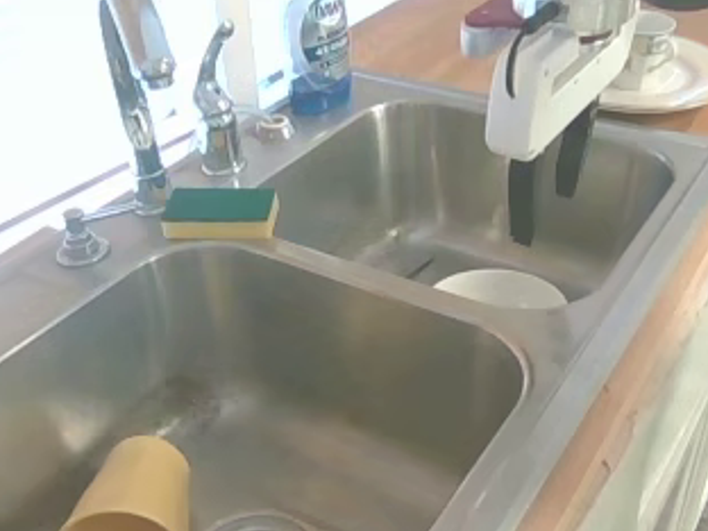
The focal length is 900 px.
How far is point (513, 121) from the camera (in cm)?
61.5
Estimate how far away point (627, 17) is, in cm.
63.6
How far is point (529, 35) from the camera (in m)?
0.593
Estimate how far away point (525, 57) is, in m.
0.600
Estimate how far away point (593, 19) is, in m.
0.620
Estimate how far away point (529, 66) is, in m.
0.598
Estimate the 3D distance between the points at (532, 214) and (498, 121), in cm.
10.8
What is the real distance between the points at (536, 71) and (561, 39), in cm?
4.0
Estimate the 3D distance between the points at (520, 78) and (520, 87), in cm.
0.6
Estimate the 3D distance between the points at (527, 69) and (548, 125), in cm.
5.6
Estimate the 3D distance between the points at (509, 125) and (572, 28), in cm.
8.2
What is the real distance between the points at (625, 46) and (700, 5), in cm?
23.0
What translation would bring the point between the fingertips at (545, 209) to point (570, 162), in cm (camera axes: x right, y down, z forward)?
2.4, -4.1, 1.2
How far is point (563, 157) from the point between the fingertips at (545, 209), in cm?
5.1
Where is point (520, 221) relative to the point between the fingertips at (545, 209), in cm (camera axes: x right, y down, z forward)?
-2.7, 1.1, -4.2
